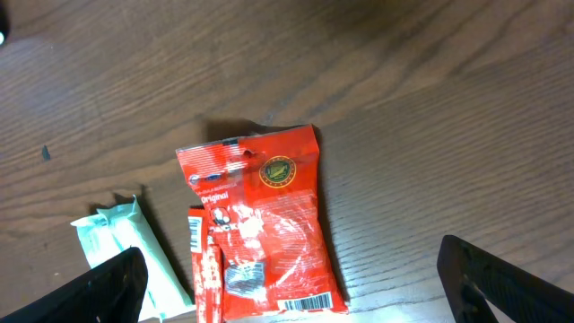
[request] If you packed items into a bag while scanning the picture left to right, would the green packet seen at (114, 230) go in after the red pouch seen at (249, 174)?
A) no
B) yes
[reply] A
[request] If this photo were rotated 180 degrees, which side would the green packet seen at (114, 230) be on, right or left?
A) right
B) left
[reply] A
[request] Scanning the photo bottom row first and moving up, which gets encountered earlier, the green packet seen at (114, 230) or the red pouch seen at (249, 174)?
A) the green packet
B) the red pouch
[reply] A
